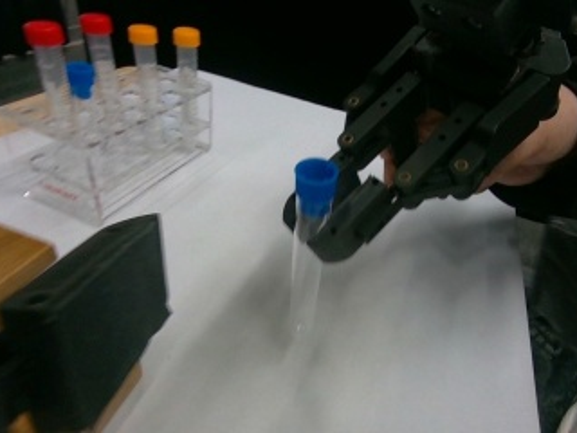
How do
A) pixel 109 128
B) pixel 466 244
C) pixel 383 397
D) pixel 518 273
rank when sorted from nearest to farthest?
1. pixel 383 397
2. pixel 109 128
3. pixel 518 273
4. pixel 466 244

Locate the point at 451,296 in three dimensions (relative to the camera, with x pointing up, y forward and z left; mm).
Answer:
(-61, 292, -125)

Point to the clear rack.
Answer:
(100, 143)

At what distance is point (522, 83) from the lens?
154 mm

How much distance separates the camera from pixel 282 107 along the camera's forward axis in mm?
545

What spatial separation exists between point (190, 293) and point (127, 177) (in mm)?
139

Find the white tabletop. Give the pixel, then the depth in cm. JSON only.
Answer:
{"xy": [417, 332], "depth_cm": 26.2}

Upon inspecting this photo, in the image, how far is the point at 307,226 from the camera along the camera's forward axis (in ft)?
0.539

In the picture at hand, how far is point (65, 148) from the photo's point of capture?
1.058ft

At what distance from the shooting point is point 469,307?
285 mm

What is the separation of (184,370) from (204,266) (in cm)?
8.4

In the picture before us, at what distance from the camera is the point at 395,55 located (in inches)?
7.44

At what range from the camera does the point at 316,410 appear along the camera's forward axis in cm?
21.4

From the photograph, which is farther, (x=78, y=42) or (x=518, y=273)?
(x=78, y=42)

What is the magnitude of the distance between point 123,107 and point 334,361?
10.19 inches

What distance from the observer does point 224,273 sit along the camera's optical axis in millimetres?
288

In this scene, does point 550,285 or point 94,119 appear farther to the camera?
point 94,119

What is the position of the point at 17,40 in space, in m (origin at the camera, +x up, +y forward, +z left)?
(0.926, 2.139, 1.425)

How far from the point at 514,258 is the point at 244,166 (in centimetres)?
27.2
